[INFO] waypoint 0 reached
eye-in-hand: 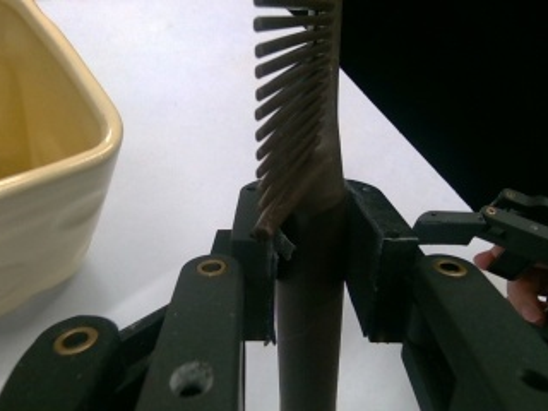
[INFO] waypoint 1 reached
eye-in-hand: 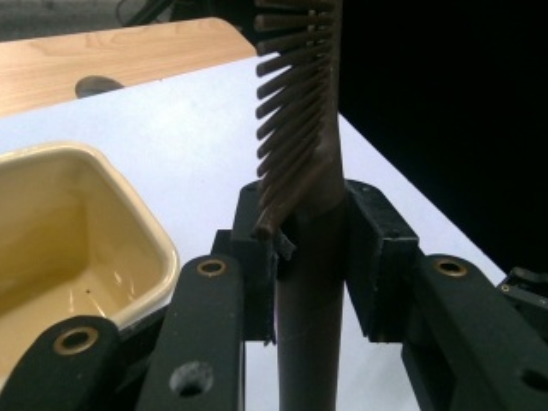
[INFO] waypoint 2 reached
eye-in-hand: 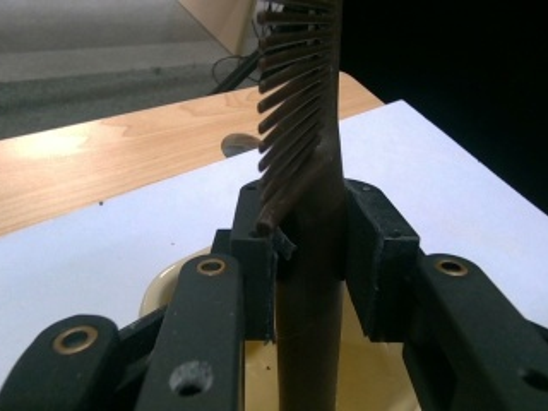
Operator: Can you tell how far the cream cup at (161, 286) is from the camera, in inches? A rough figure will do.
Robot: About 9 inches
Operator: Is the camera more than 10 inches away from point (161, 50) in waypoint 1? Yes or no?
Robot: Yes
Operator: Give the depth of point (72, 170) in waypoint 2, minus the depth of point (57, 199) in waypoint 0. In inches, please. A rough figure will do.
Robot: 7 inches
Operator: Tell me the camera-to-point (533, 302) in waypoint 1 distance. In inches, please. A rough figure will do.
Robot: About 10 inches
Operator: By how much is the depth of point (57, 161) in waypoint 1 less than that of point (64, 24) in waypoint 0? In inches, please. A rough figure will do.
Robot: 5 inches
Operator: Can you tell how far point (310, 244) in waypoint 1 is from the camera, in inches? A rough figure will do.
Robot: About 4 inches
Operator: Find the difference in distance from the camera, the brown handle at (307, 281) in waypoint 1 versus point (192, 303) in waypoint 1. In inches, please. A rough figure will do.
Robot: About 1 inch
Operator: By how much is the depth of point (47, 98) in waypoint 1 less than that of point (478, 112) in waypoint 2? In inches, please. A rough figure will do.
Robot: 19 inches
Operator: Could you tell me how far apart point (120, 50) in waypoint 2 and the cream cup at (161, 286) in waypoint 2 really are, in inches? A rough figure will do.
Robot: About 65 inches
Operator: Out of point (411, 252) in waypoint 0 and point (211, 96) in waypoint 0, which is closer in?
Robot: Point (411, 252) in waypoint 0
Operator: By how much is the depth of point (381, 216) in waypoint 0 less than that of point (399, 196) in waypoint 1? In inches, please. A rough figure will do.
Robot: 14 inches
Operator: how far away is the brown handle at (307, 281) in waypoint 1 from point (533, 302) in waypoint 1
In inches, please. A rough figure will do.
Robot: About 9 inches
